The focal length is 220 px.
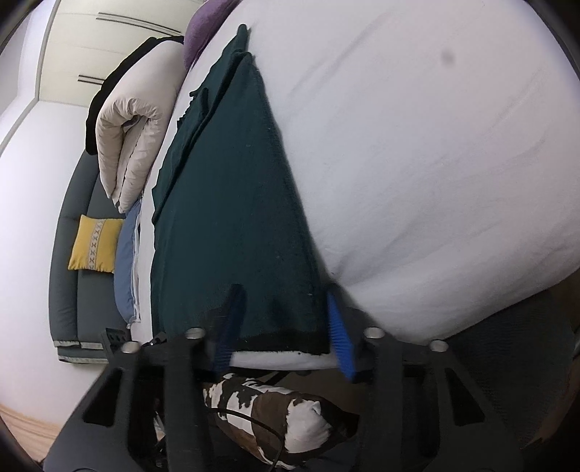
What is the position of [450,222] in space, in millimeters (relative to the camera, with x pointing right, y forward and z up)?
(74, 85, 8)

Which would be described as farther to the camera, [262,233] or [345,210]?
[262,233]

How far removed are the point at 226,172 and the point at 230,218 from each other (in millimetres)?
65

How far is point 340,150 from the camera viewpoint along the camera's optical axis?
0.14 metres

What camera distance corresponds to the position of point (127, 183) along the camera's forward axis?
116.1 centimetres

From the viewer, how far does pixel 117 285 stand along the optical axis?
1155 mm

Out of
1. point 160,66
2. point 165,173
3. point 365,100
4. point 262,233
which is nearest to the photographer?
point 365,100

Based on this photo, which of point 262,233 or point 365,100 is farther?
point 262,233

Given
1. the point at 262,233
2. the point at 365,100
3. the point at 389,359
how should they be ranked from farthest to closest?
the point at 262,233 > the point at 365,100 > the point at 389,359

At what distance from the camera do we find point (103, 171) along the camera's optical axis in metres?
1.05

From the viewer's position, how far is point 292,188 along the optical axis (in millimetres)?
171

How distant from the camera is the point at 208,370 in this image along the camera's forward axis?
0.06 metres

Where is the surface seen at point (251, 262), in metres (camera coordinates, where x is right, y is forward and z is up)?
(-0.033, 0.197, -0.020)

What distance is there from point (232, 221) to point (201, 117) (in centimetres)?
28.5

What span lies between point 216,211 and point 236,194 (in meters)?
0.05

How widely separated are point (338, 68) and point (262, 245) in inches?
6.47

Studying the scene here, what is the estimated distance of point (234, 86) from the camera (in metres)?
0.28

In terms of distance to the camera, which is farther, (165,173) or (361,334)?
(165,173)

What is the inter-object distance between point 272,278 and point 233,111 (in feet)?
0.78

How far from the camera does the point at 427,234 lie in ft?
0.31

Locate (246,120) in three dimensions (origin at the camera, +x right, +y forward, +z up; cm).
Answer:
(-5.0, 23.9, 14.0)

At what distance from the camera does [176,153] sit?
0.46 meters

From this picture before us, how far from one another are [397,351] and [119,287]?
158.7cm
